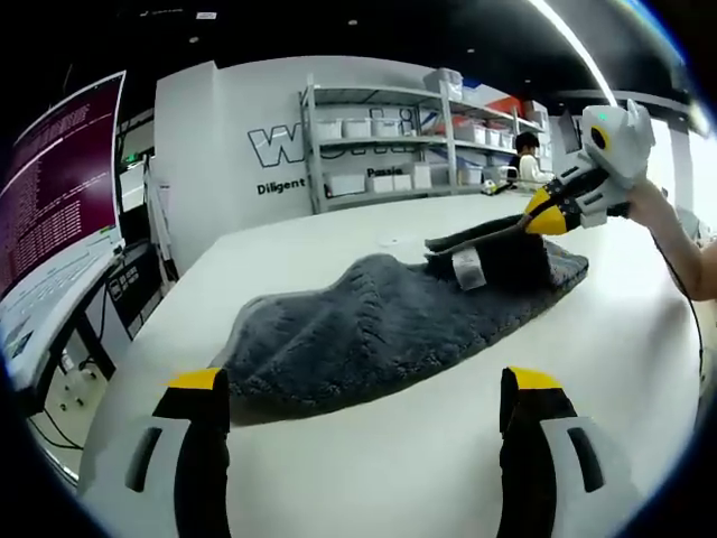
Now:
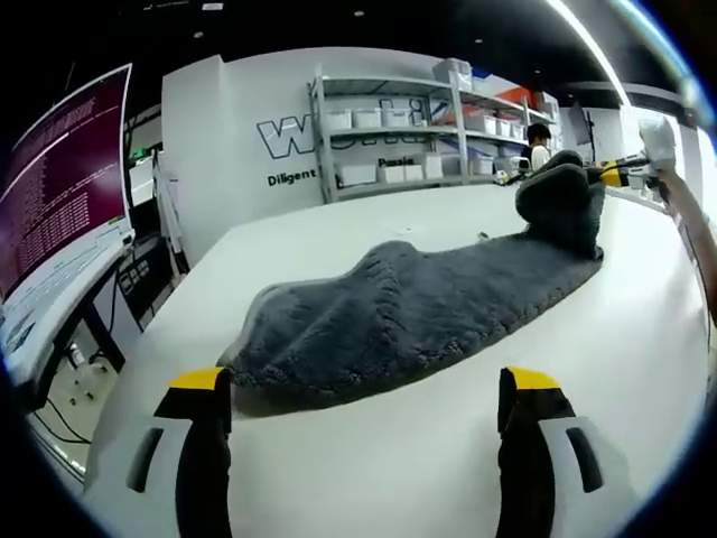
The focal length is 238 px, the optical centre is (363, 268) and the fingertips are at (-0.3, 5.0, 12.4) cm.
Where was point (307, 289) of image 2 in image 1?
[293, 301]
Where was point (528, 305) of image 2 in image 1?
[509, 317]
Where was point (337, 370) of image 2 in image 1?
[318, 381]
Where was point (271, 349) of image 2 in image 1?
[256, 360]
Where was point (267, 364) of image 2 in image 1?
[251, 375]
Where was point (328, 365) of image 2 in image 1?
[311, 377]
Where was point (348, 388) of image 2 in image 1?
[329, 398]
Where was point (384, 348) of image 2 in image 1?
[364, 360]
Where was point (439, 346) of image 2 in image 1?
[418, 359]
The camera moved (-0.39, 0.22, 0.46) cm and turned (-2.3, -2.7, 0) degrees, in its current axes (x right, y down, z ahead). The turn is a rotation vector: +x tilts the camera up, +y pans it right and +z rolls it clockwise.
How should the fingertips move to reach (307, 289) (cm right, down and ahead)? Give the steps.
Same point in image 1: (293, 301)
Lens distortion: small
With the camera's turn undone = (293, 301) rotated by (2.3, 2.7, 0) degrees = (305, 291)
Shift in x = 305 - 307 = -2 px, too small to triangulate
Depth by eye ≈ 23.5 cm
Right of the camera ≈ -5.7 cm
Down from the camera ≈ 2.1 cm
From the fingertips = (right, down, depth) - fingertips = (-5.7, 2.1, 23.5) - (-0.3, 5.0, 12.4) = (-5.4, -2.9, 11.1) cm
Would closing now pinch that exact spot? no
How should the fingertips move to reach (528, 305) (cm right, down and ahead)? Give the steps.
Same point in image 1: (509, 317)
Lens distortion: too large to triangulate
Depth by eye ≈ 17.6 cm
Right of the camera ≈ 14.9 cm
Down from the camera ≈ 3.3 cm
From the fingertips = (right, down, depth) - fingertips = (14.9, 3.3, 17.6) - (-0.3, 5.0, 12.4) = (15.2, -1.7, 5.2) cm
Would closing now pinch that exact spot? no
